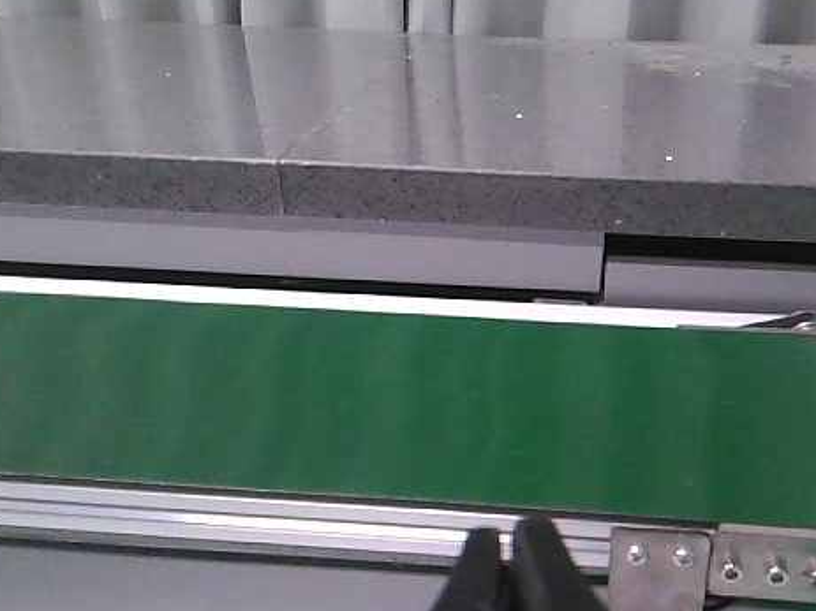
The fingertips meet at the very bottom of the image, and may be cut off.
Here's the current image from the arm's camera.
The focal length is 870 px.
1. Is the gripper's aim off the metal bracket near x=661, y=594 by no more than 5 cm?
no
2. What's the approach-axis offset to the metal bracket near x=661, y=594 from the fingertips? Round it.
about 0.16 m
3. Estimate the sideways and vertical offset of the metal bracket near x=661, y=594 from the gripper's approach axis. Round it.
right: 0.05 m, then down: 0.12 m
